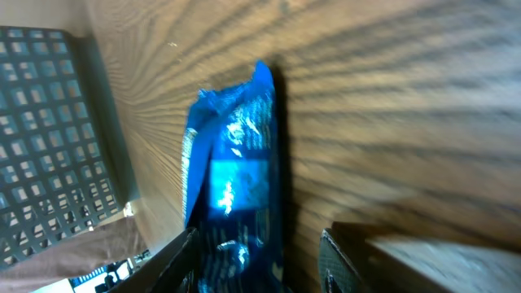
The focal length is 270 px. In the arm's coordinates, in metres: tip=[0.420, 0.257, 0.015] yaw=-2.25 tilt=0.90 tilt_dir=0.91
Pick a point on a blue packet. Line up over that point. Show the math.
Blue packet: at (230, 151)
Spot straight below the gripper: (280, 228)
Offset right in the image ~ -0.022 m
Offset up in the image ~ 0.026 m
Image right, in the arm's axes = (cos(yaw), sin(yaw)) = (cos(-2.25), sin(-2.25)) = (-0.628, -0.778)
Image up, in the arm's axes = (-sin(yaw), cos(yaw)) = (0.778, -0.628)
Move = offset right * image right + offset up * image up = -0.022 * (-0.628, -0.778) + 0.026 * (0.778, -0.628) = (0.034, 0.001) m
New position = tip + move = (0.420, 0.257) + (0.034, 0.001) = (0.454, 0.258) m
Length of the move = sqrt(0.034**2 + 0.001**2) = 0.034 m
Already lined up (within 0.02 m)? 0.034 >= 0.02, so no
